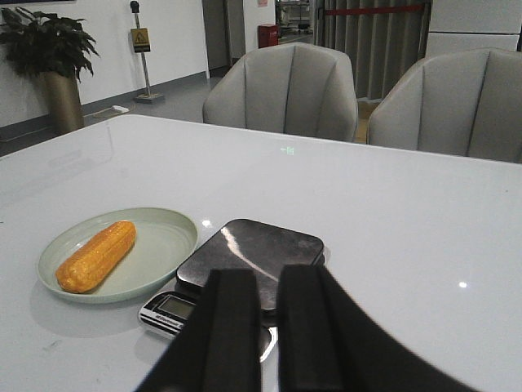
The maximum extent of the corn at (91, 263) is roughly 12.1cm.
Edge to edge, the corn at (91, 263) spans 4.5cm.
distance from the corn at (91, 263) to the plate at (165, 233) is roughly 12.6cm
